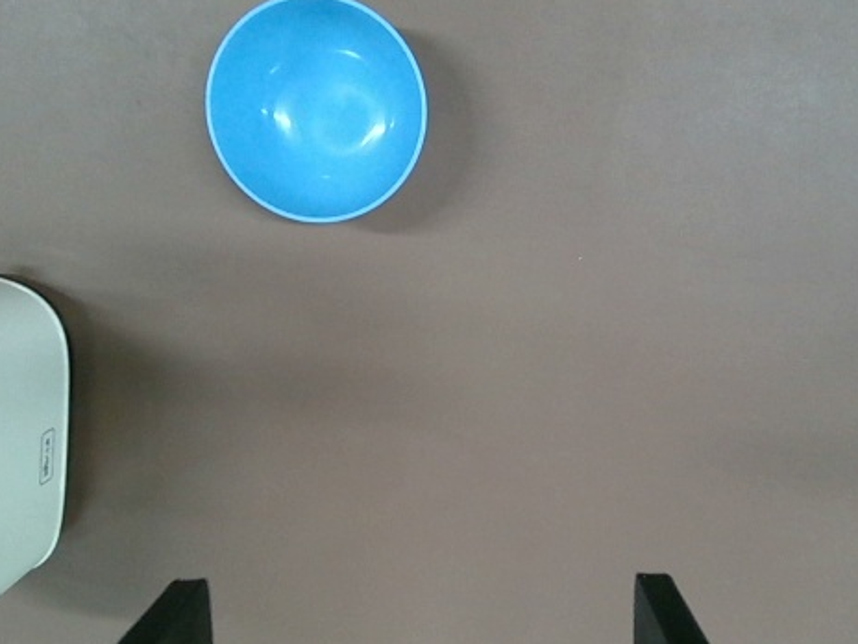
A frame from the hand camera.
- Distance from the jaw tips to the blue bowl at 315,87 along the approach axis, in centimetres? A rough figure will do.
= 33
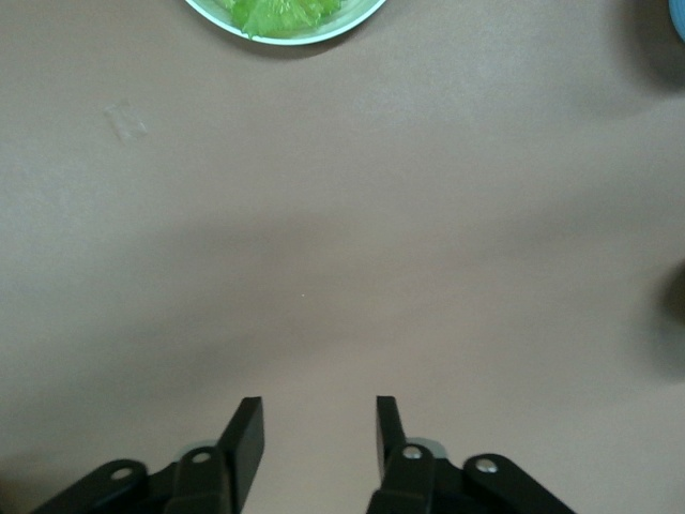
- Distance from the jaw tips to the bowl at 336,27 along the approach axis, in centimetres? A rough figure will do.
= 15
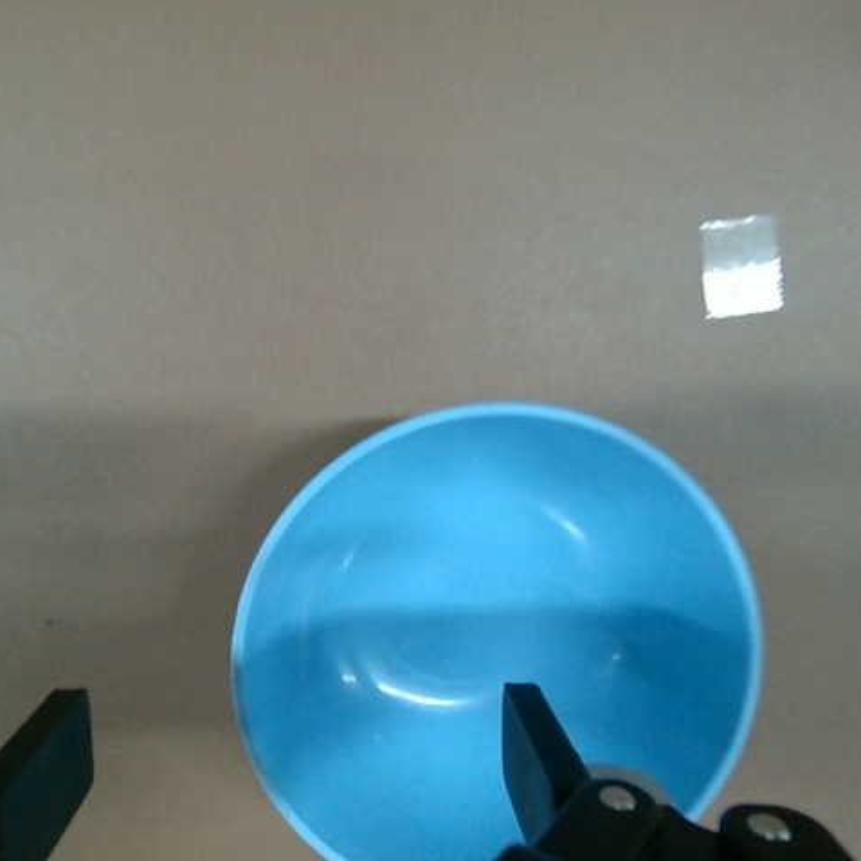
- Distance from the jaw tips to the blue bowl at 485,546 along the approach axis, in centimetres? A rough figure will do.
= 6
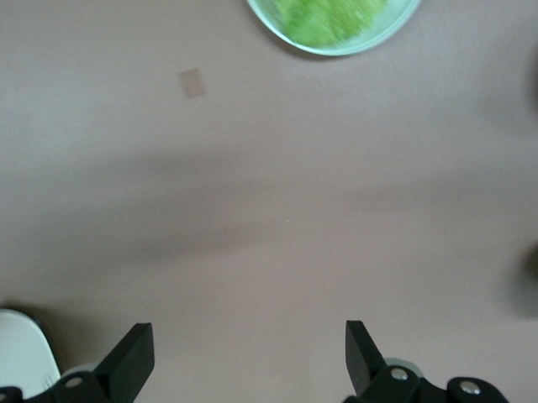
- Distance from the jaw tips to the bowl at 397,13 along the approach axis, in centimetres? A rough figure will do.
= 20
